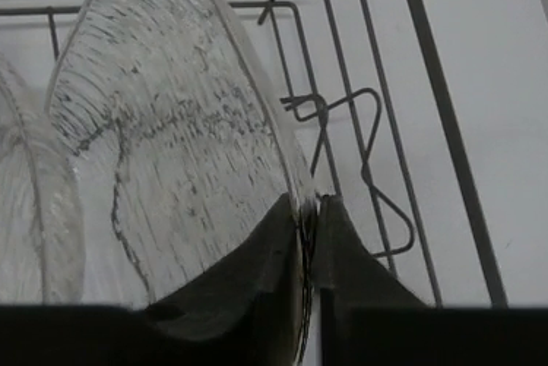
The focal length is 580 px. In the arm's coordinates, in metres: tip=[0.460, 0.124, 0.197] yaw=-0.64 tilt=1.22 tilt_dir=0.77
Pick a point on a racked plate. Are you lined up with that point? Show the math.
Racked plate: pixel (165, 110)
Going straight down, the gripper lands at: (192, 264)
Gap right in the picture ≈ -0.034 m
Gap up in the picture ≈ 0.038 m
Picture right, in the arm's axes = (cos(yaw), sin(yaw)) = (cos(-0.64), sin(-0.64)) = (0.802, -0.597)
Picture up, in the arm's axes = (-sin(yaw), cos(yaw)) = (0.597, 0.802)
Move = gap right * picture right + gap up * picture up = -0.034 * (0.802, -0.597) + 0.038 * (0.597, 0.802) = (-0.005, 0.051) m
Goal = tip + move = (0.460, 0.124) + (-0.005, 0.051) = (0.455, 0.175) m
Distance to move = sqrt((-0.005)^2 + 0.051^2) = 0.051 m
Lined up (within 0.02 m)? 0.051 >= 0.02, so no
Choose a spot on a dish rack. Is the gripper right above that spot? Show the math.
Dish rack: pixel (360, 109)
Going straight down, the gripper lands at: (192, 264)
Gap right in the picture ≈ 0.102 m
Gap up in the picture ≈ 0.104 m
Picture right, in the arm's axes = (cos(yaw), sin(yaw)) = (cos(-0.64), sin(-0.64)) = (0.802, -0.597)
Picture up, in the arm's axes = (-sin(yaw), cos(yaw)) = (0.597, 0.802)
Move = gap right * picture right + gap up * picture up = 0.102 * (0.802, -0.597) + 0.104 * (0.597, 0.802) = (0.144, 0.023) m
Goal = tip + move = (0.460, 0.124) + (0.144, 0.023) = (0.604, 0.147) m
Distance to move = sqrt(0.144^2 + 0.023^2) = 0.146 m
Lined up (within 0.02 m)? 0.146 >= 0.02, so no
